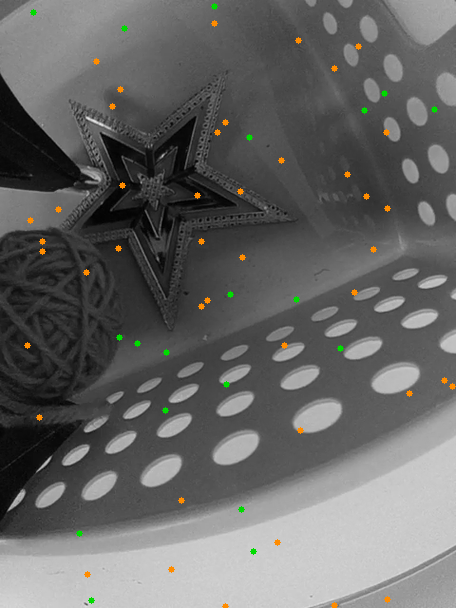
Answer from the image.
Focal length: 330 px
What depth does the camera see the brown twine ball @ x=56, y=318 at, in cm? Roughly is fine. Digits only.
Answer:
8
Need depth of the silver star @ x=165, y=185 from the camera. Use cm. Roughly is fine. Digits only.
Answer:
11
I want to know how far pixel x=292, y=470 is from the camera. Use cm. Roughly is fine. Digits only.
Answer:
4
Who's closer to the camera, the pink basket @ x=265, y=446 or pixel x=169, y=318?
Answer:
pink basket @ x=265, y=446
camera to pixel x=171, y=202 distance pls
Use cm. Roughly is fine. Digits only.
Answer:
11
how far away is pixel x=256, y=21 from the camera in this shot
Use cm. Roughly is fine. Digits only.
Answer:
10
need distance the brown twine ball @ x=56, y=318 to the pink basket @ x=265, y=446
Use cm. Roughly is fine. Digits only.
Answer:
6
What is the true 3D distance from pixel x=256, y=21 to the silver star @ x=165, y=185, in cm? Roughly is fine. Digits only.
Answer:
8
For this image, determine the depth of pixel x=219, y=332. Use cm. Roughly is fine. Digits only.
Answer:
12
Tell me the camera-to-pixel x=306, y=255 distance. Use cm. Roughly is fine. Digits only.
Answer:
11
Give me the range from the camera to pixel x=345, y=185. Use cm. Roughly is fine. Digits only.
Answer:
11
